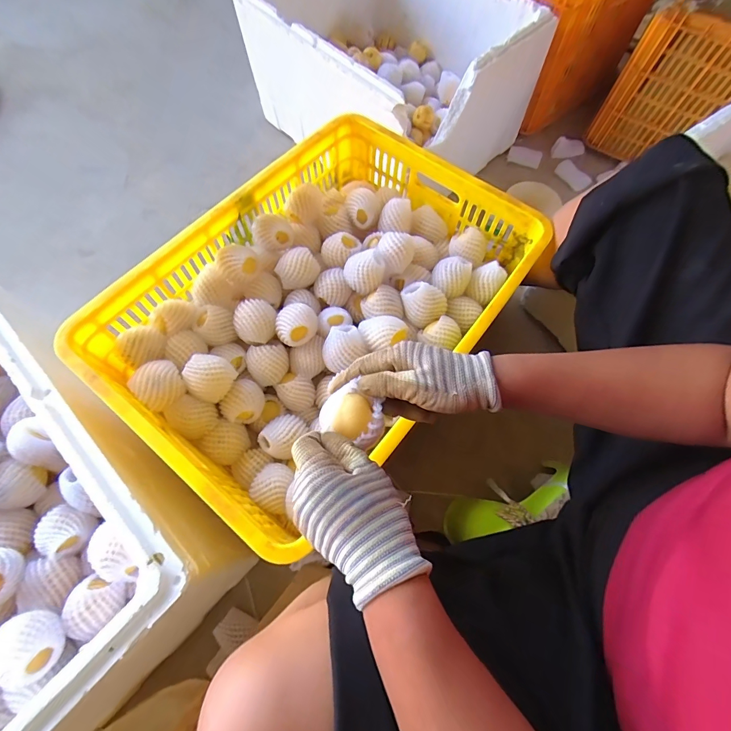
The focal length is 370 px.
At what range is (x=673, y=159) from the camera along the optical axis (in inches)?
15.53

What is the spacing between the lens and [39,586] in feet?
1.37

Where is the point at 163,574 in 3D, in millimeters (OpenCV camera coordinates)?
(-209, 217, 388)

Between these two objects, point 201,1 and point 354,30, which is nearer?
point 354,30

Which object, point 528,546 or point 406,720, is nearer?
point 406,720

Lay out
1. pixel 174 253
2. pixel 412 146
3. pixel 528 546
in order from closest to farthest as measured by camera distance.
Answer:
pixel 528 546, pixel 174 253, pixel 412 146

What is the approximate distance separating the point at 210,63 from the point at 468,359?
1.44 metres

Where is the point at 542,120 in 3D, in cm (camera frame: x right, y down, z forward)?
(50.0, -69.1, 105.7)

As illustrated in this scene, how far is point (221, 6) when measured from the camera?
1314mm

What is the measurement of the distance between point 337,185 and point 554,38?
0.63 m

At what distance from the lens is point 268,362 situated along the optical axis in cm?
56.0

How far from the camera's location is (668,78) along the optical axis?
86.8 centimetres

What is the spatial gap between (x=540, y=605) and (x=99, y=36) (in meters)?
2.00

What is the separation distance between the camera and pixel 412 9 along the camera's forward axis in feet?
3.30

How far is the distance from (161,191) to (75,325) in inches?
26.68

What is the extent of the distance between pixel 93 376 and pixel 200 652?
0.47m

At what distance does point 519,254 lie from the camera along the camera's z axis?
2.063 ft

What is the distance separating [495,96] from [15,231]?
120.0cm

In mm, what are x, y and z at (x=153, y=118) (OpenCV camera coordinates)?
(-642, -748, 1135)

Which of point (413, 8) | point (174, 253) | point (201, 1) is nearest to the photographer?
point (174, 253)

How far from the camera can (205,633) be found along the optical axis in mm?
609

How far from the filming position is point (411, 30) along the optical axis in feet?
3.45

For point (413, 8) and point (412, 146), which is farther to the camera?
point (413, 8)
